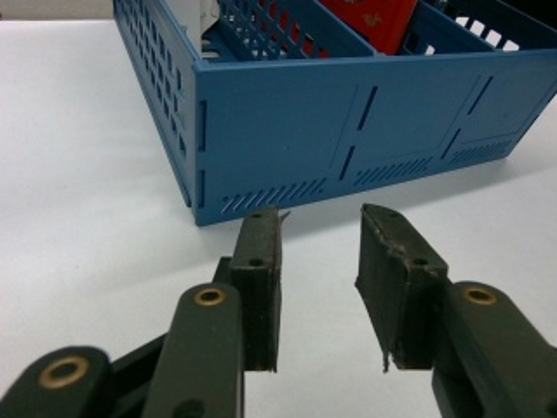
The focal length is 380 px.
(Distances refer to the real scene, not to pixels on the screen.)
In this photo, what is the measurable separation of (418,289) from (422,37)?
22.7 centimetres

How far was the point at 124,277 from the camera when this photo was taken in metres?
0.176

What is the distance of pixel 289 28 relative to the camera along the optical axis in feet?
0.779

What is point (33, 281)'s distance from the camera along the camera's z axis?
168 millimetres

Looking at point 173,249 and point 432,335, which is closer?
point 432,335

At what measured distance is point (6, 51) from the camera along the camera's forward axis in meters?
0.287

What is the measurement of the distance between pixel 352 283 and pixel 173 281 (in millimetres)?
89

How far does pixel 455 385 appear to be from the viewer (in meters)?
0.067

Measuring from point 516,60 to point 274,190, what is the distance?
155 mm

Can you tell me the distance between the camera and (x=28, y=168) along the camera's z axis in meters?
0.213

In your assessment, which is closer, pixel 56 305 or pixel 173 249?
pixel 56 305

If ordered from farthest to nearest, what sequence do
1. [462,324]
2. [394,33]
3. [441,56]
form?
[394,33] > [441,56] > [462,324]

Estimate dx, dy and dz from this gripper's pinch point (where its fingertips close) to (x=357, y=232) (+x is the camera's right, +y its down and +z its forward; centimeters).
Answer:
(3.3, 0.6, 10.4)

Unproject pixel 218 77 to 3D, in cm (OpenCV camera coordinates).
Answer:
(-2.2, -4.9, 14.2)

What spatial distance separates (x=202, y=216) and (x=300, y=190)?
5.6 centimetres

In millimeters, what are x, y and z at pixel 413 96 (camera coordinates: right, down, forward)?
(70, -59, 194)

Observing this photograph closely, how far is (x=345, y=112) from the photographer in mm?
182

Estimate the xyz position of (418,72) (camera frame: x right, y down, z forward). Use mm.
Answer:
(69, -67, 183)

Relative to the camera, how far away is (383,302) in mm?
85

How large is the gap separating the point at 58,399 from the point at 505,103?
27.2 centimetres

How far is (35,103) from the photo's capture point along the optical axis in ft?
0.825

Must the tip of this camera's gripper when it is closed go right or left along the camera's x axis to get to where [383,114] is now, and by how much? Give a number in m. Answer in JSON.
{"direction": "right", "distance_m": 0.042}

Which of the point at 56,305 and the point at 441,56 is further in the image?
the point at 441,56

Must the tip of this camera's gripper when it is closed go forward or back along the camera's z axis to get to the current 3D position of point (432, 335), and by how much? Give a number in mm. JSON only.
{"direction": "back", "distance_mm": 38}

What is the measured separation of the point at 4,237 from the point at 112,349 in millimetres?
80

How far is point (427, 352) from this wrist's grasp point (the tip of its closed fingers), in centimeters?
4.6

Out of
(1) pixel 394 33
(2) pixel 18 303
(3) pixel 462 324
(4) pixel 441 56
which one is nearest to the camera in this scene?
(3) pixel 462 324
